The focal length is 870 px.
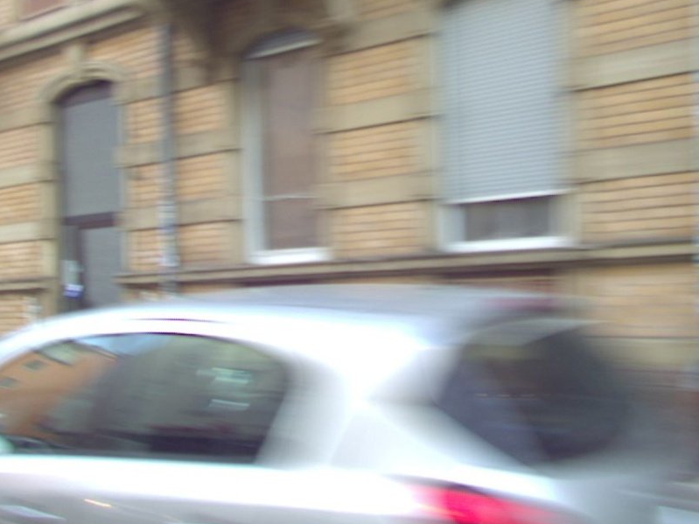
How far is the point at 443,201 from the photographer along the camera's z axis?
741 centimetres

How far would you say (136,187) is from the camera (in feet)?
30.6

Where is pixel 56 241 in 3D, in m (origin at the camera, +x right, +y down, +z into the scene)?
(-3.51, -0.23, 10.23)

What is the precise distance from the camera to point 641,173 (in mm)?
6412

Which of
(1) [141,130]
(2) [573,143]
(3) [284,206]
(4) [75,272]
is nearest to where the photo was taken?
(2) [573,143]

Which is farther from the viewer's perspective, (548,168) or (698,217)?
(548,168)

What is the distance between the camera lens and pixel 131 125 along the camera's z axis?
9.39 m

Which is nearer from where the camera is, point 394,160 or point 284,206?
point 394,160

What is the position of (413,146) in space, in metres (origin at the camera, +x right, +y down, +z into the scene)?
(0.53, -0.94, 7.49)

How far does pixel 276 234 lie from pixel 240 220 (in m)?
0.38

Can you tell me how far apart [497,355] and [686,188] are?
4632 millimetres

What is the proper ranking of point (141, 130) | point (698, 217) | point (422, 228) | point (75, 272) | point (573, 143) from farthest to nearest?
point (75, 272), point (141, 130), point (422, 228), point (573, 143), point (698, 217)

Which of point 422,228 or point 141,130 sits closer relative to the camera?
point 422,228

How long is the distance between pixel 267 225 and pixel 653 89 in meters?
3.84

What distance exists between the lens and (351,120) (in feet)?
25.6

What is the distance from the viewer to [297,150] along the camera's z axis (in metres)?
8.47

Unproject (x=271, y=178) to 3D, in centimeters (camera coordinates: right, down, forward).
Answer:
(-79, -81, 867)

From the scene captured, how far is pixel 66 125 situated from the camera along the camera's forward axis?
34.3 feet

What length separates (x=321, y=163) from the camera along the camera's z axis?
837cm

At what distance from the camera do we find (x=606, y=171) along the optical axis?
6.60 meters

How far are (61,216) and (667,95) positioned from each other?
6960 millimetres

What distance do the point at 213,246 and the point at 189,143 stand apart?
106cm

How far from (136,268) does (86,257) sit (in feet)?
4.17
